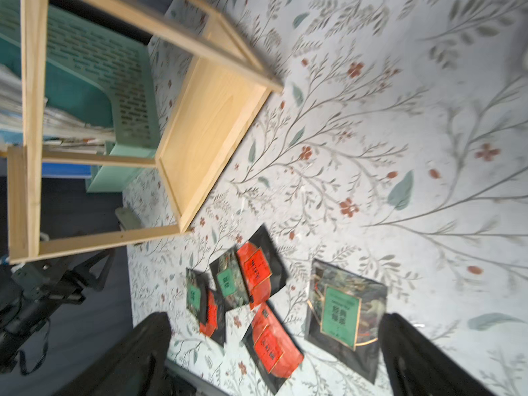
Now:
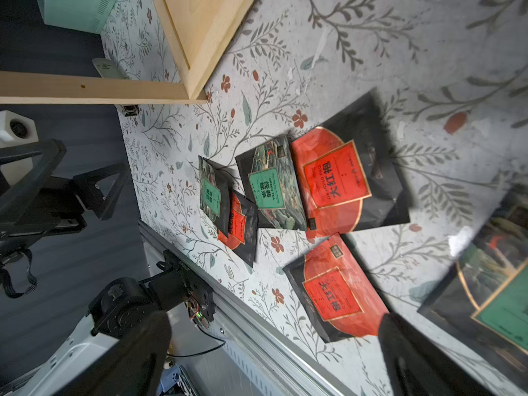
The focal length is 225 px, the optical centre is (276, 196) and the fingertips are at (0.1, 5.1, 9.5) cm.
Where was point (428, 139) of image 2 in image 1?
[286, 243]
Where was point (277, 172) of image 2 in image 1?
[230, 269]
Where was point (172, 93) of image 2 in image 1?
[170, 230]
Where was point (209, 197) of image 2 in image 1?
[193, 297]
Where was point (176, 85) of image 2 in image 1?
[173, 225]
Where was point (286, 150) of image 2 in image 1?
[233, 256]
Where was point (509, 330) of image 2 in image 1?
[332, 331]
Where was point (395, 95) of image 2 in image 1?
[271, 225]
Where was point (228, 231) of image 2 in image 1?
[206, 321]
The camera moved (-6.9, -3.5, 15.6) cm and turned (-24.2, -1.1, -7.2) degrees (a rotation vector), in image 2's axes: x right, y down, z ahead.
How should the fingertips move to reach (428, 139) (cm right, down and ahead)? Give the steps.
Match in image 1: (286, 243)
Lens distortion: small
Corrected for the turn = (286, 243) rotated by (24.2, 1.1, 7.2) degrees = (290, 148)
Shift in x = 290 - 428 = -138 px
Pixels from centre = 290 - 276 = 14 px
Depth = (focal length * move right - pixels from centre * move ahead) / shift = (225 * (-6.9) - 14 * 15.6) / (-138) = (-1552.5 - 218.4) / (-138) = -1770.9 / (-138) = 12.8 cm
Right of the camera ≈ 8.7 cm
Down from the camera ≈ -3.0 cm
From the fingertips = (right, down, depth) - fingertips = (8.7, -3.0, 12.8) - (0.1, 5.1, 9.5) = (8.6, -8.1, 3.3) cm
Between the fingers? no
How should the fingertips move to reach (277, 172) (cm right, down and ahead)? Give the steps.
Match in image 1: (230, 269)
Lens distortion: small
Corrected for the turn = (230, 269) rotated by (24.2, 1.1, 7.2) degrees = (234, 166)
Shift in x = 234 - 277 = -43 px
Pixels from centre = 234 - 276 = -42 px
Depth = (focal length * move right - pixels from centre * move ahead) / shift = (225 * (-6.9) - (-42) * 15.6) / (-43) = (-1552.5 - (-655.2)) / (-43) = -897.3 / (-43) = 20.9 cm
Right of the camera ≈ 0.0 cm
Down from the camera ≈ -2.1 cm
From the fingertips = (right, down, depth) - fingertips = (0.0, -2.1, 20.9) - (0.1, 5.1, 9.5) = (-0.1, -7.2, 11.4) cm
Between the fingers? no
